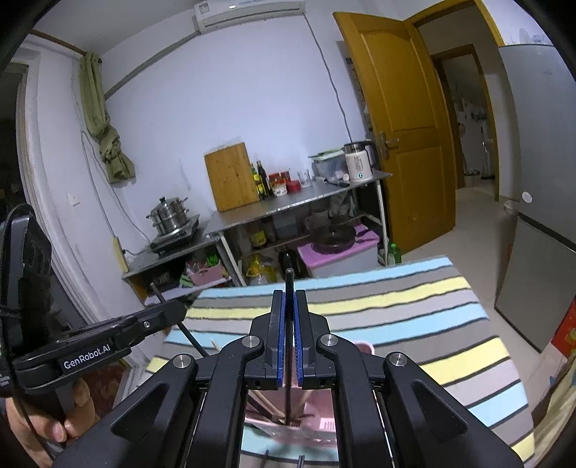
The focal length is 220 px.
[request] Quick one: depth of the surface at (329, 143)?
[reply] 1.55m.
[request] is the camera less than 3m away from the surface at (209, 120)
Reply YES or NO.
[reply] YES.
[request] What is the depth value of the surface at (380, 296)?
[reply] 0.45m.
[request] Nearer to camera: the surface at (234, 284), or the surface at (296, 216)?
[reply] The surface at (234, 284).
